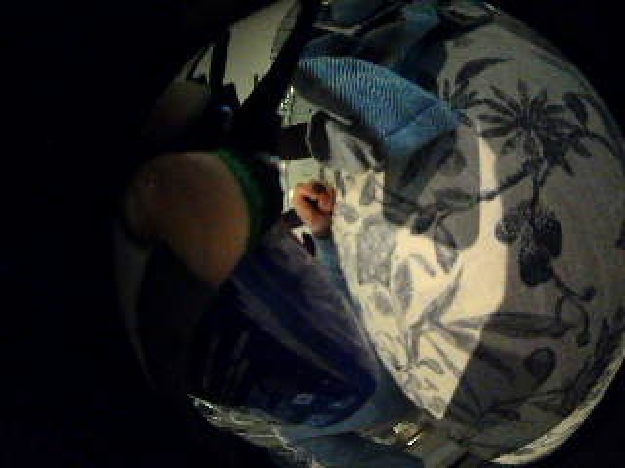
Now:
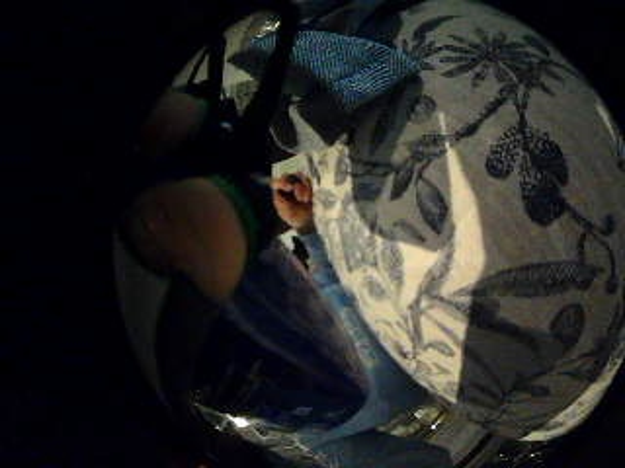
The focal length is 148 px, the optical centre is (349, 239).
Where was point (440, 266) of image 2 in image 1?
[443, 299]
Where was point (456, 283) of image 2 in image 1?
[454, 316]
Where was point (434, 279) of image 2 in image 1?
[437, 309]
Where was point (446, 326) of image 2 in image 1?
[441, 349]
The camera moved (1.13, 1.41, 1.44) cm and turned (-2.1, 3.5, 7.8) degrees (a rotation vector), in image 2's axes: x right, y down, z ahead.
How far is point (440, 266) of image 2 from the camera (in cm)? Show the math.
Same point in image 1: (443, 299)
Lens distortion: too large to triangulate
Depth ≈ 8.2 cm
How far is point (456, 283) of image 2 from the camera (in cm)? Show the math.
Same point in image 1: (454, 316)
Lens distortion: too large to triangulate
Depth ≈ 7.3 cm
